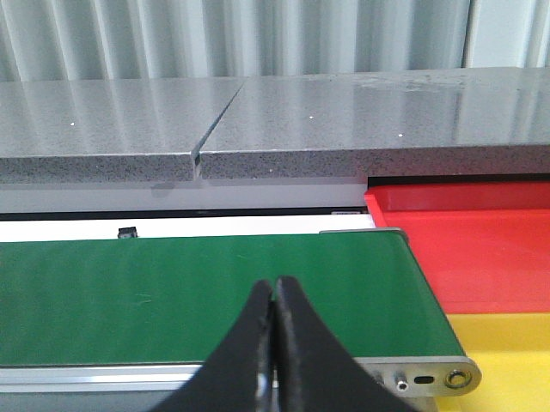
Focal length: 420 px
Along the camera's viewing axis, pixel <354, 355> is 25 centimetres out.
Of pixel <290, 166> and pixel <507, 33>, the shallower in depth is pixel <290, 166>.
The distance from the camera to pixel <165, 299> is 31 centimetres.
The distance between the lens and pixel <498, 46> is 98 centimetres.
